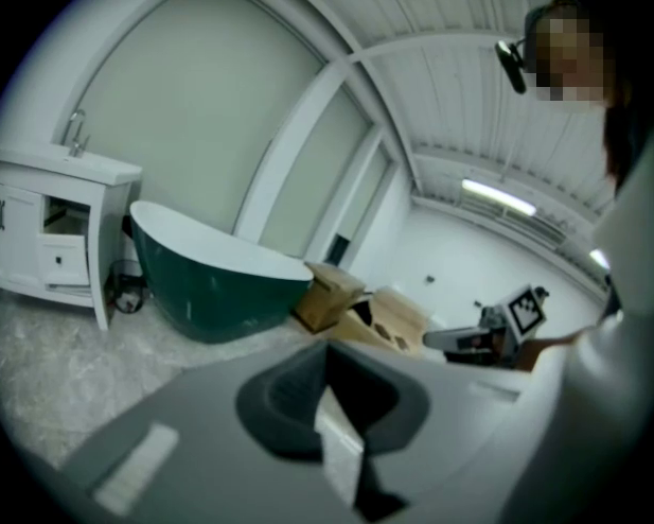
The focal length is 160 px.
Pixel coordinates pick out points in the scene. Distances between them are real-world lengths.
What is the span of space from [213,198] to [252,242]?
1.598ft

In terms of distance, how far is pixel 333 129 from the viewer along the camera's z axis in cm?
145.4

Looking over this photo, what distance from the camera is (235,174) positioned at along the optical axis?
1089 millimetres

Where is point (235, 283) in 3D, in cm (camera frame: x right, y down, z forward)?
(-40.6, 9.7, 65.2)

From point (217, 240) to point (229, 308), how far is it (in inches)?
22.89

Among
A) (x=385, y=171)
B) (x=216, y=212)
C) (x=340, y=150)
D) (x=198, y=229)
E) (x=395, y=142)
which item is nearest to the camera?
(x=198, y=229)

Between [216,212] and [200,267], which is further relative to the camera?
[216,212]

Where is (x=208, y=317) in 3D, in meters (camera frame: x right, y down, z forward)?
(-0.578, 0.273, 0.651)

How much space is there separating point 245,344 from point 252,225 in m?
0.926

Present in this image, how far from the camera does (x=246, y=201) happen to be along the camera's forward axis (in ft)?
3.932

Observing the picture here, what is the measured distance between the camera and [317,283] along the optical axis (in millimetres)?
1363

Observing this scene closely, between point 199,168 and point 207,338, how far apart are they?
1.158 metres

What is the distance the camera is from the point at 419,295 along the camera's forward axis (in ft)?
10.167

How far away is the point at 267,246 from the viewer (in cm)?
157.7

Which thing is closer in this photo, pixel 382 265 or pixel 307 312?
pixel 307 312

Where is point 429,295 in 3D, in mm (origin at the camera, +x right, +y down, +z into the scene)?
(2152, 700, 2985)

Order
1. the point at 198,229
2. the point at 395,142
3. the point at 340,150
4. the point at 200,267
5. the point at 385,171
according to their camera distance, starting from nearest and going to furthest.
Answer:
the point at 200,267, the point at 198,229, the point at 340,150, the point at 395,142, the point at 385,171

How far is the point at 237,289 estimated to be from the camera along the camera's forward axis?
68.1 centimetres

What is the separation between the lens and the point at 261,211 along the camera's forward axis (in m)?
1.260

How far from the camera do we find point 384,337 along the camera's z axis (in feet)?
3.140

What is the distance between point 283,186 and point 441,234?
3.297 m

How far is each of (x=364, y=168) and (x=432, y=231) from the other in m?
2.327
